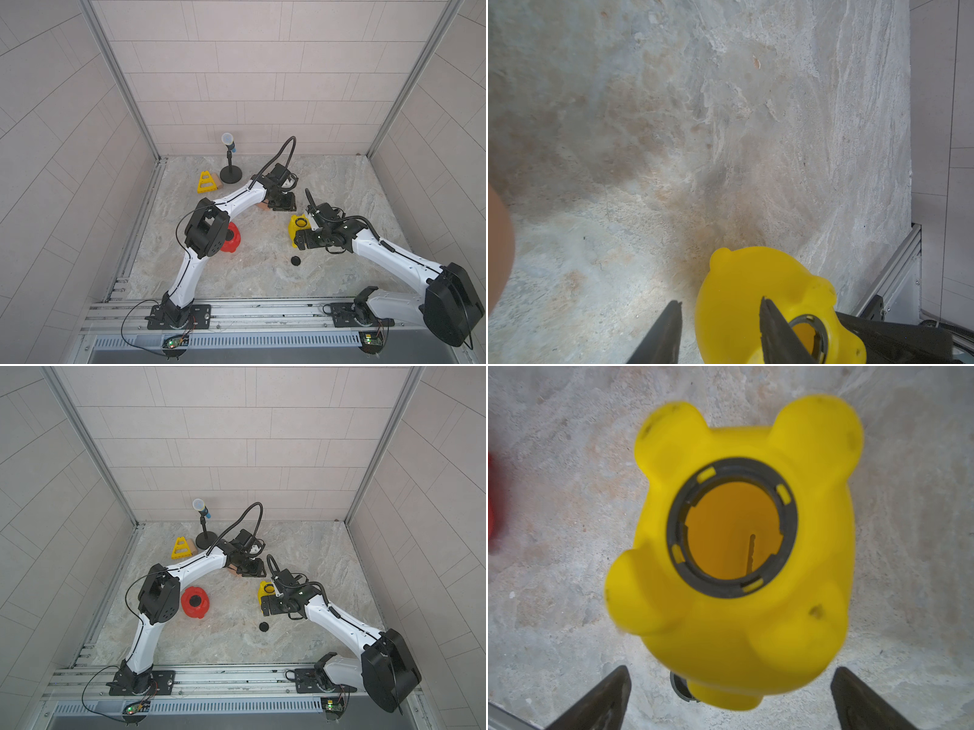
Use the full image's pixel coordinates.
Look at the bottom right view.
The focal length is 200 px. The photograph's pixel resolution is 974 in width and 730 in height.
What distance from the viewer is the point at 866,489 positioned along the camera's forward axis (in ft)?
0.476

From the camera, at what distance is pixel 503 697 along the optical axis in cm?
22.8

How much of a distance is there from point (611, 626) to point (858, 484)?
237 millimetres

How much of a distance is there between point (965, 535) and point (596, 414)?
0.300m

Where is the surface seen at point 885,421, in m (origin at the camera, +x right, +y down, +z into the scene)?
(0.104, -0.079, 0.143)

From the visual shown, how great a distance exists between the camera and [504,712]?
0.228m

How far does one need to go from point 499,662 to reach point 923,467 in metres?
0.440

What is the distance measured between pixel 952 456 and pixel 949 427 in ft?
0.057

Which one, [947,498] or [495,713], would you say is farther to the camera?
[495,713]

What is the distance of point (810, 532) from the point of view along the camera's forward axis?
62mm

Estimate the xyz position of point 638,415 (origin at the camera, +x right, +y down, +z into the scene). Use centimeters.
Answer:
(-8.0, -10.7, 18.4)

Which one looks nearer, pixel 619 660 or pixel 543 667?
pixel 619 660

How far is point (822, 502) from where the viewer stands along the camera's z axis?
2.45 inches

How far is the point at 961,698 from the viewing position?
0.436 ft

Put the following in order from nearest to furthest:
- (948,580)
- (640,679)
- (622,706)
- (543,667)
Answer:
(622,706), (948,580), (640,679), (543,667)

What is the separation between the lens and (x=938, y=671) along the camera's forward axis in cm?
13.5

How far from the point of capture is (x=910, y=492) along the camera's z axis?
0.139 meters
